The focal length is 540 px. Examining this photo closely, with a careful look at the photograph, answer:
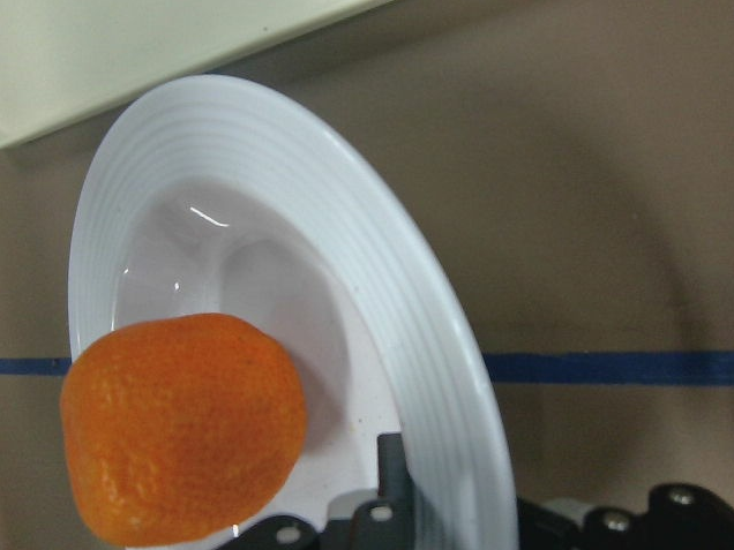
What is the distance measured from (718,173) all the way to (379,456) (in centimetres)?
11.6

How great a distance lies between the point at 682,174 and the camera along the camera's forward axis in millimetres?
143

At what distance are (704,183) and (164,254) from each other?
0.570 feet

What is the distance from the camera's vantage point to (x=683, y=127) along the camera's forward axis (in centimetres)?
14.2

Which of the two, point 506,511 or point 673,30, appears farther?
point 673,30

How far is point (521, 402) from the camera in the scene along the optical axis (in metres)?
0.169

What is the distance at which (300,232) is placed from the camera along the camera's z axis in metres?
0.139

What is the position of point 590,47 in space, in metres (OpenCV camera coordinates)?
(0.063, -0.064, 0.151)

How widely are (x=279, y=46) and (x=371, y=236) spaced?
113 millimetres

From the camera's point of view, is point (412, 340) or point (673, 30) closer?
point (412, 340)

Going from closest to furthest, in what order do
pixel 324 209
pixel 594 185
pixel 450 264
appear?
pixel 324 209, pixel 594 185, pixel 450 264

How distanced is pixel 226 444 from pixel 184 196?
0.080 meters

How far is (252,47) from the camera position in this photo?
0.666 ft

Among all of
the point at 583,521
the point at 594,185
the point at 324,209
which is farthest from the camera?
the point at 594,185

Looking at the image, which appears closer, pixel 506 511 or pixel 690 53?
pixel 506 511

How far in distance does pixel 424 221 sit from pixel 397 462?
7.9 centimetres

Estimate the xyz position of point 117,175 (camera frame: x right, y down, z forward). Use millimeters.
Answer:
(-87, -34, 186)

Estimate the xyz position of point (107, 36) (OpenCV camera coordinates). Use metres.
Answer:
(-0.116, -0.107, 0.241)

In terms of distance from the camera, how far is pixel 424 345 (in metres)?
0.113

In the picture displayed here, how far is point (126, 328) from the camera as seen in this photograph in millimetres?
162

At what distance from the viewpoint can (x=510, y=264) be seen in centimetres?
16.6

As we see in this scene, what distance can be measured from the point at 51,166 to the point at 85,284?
0.316 feet

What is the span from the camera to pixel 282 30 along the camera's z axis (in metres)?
0.196
